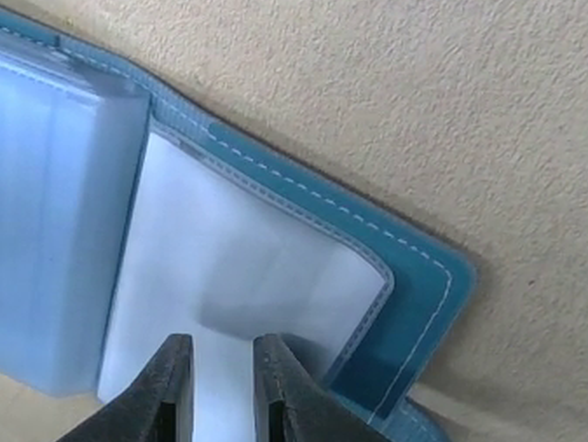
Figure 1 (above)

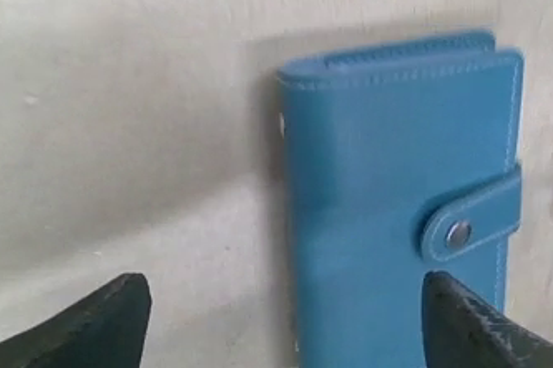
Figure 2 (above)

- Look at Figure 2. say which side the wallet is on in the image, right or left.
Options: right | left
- right
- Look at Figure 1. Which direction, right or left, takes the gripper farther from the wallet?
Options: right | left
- right
